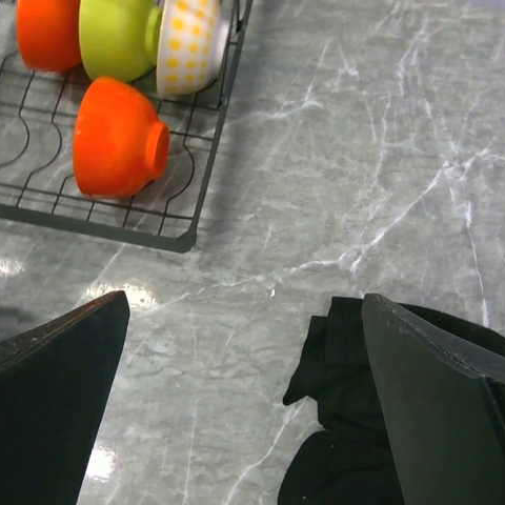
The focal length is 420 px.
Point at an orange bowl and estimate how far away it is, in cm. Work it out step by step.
Location: (121, 141)
Endpoints: (118, 198), (123, 83)
Apparent size = sqrt((123 - 118)^2 + (198 - 83)^2) = 115 px
True size: about 9.9 cm
Distance from the camera = focal length * true size / apparent size = 420 * 9.9 / 115 = 36.2 cm
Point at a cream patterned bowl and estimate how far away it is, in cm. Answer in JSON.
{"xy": [194, 28], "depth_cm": 36.6}
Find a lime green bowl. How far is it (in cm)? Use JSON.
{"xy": [119, 31], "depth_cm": 37.8}
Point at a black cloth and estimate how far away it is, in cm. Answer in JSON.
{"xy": [344, 465], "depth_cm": 37.0}
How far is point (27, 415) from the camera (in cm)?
8.5
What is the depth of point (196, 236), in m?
0.427
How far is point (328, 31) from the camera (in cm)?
51.0
